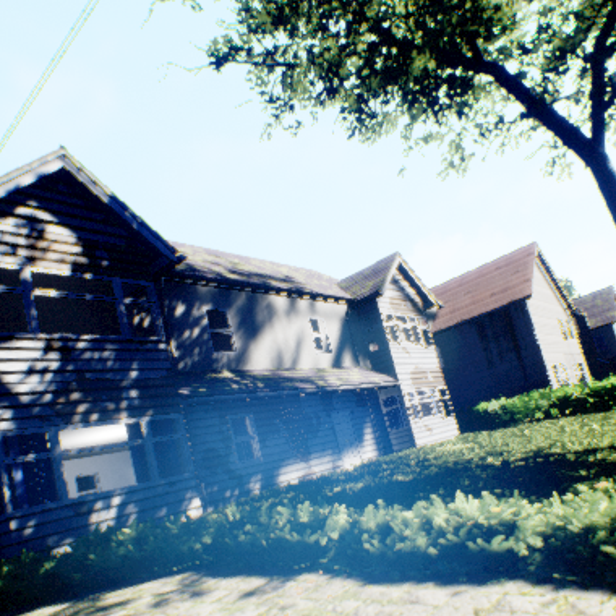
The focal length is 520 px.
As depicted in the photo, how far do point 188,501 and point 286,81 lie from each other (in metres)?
15.4

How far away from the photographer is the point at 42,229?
40.2ft

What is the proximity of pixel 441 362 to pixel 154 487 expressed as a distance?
1022 inches

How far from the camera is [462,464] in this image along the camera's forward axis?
1179 centimetres

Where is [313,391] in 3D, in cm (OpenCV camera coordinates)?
(21, 279, 1651)

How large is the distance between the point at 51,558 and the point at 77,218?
26.0 feet

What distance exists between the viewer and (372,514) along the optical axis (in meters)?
5.84

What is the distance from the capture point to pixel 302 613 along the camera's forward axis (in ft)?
14.9

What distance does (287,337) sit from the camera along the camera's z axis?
18831mm

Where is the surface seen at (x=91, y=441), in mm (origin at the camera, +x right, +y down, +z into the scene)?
(-7563, 4802, 18064)

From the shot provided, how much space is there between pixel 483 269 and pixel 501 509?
34.3 m

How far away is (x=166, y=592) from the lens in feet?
20.2

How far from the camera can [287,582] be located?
18.5ft

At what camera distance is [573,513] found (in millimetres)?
4442

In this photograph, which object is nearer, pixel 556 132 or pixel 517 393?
pixel 556 132

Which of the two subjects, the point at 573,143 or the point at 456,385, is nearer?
the point at 573,143

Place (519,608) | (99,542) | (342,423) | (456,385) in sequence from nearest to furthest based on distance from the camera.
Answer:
(519,608) < (99,542) < (342,423) < (456,385)

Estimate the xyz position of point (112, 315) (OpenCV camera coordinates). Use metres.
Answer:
(-8.44, 0.52, 23.20)

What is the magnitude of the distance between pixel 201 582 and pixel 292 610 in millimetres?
2139

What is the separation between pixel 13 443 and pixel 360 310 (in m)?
15.3

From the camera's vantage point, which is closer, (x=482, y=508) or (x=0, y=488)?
(x=482, y=508)

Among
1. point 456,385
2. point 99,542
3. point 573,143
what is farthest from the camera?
point 456,385

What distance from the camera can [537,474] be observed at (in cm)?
861
